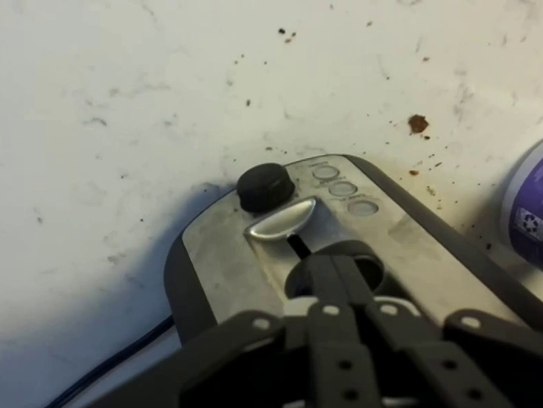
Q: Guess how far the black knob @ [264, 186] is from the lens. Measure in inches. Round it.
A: Maybe 9 inches.
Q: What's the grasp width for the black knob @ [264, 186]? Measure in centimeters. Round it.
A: It's about 3 centimeters across.
